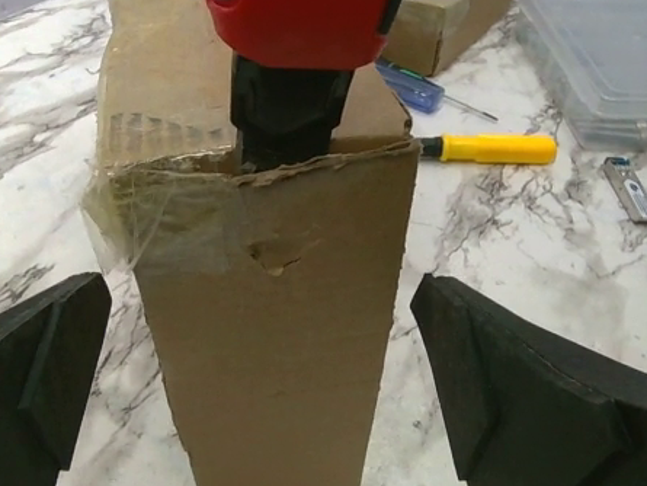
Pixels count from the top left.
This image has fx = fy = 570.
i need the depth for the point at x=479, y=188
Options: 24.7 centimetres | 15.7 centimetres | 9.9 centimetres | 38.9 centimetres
38.9 centimetres
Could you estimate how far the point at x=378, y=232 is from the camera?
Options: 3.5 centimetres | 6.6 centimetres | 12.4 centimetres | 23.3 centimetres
12.4 centimetres
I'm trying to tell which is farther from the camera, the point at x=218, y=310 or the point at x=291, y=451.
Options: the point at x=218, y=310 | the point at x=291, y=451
the point at x=291, y=451
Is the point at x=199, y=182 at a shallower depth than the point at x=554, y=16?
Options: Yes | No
Yes
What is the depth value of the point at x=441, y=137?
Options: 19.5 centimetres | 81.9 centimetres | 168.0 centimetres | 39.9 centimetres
39.9 centimetres
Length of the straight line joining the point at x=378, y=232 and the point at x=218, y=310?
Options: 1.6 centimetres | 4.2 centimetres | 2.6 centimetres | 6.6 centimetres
4.2 centimetres
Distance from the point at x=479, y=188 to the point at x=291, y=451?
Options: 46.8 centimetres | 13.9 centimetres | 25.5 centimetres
25.5 centimetres
